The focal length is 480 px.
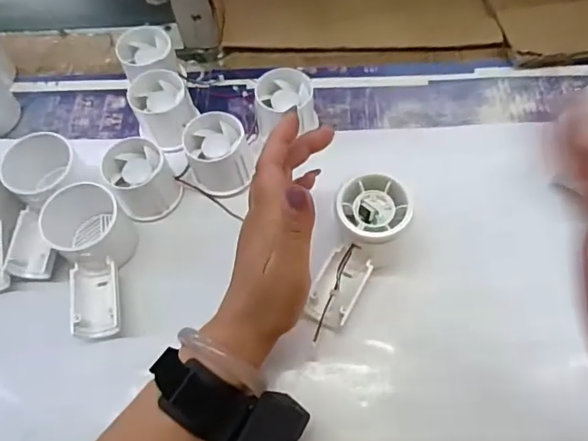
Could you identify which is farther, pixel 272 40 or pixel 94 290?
pixel 272 40

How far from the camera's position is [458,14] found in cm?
51.8

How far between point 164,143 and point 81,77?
15.4 cm

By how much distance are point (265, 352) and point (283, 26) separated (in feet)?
1.218

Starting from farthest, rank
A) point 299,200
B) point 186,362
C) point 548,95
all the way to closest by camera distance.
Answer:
point 548,95 > point 186,362 > point 299,200

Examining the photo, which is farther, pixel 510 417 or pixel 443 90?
pixel 443 90

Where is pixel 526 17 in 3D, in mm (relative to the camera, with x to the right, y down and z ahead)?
(287, -250, 601)

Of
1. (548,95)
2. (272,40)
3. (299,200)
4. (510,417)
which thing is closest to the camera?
(299,200)

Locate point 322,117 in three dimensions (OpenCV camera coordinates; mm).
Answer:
(27, -98, 464)

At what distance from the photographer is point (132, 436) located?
0.309 meters

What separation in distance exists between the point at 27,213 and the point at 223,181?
16.5 cm

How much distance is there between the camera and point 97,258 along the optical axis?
394mm

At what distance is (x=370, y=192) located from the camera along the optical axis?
1.218 feet

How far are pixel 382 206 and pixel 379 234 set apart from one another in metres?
0.028

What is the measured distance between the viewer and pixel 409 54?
1.669 ft

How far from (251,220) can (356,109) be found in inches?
8.17

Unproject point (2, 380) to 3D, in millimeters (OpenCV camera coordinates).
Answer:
(-270, 148, 445)

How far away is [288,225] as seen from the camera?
0.277m

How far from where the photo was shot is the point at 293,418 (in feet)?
1.000

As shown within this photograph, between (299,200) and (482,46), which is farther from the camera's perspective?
(482,46)

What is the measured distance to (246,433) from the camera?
29.9 centimetres

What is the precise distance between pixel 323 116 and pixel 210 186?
128 mm

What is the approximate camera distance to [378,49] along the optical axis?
51.7 centimetres
